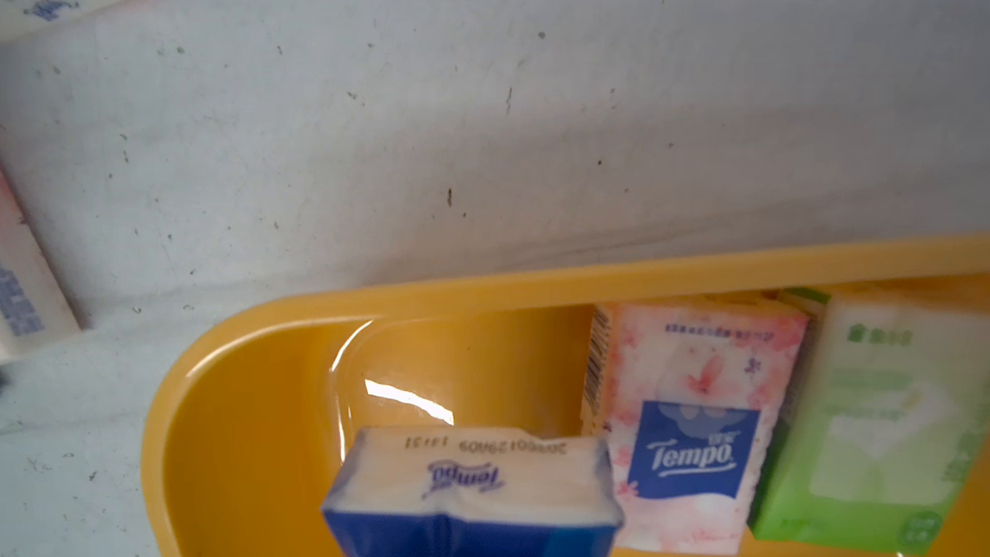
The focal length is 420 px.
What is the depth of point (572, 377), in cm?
14.7
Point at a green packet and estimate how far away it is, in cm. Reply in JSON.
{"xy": [886, 417], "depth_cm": 11.2}
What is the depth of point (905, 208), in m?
0.126
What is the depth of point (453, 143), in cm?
12.9
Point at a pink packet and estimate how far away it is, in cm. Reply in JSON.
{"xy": [699, 429], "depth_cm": 11.7}
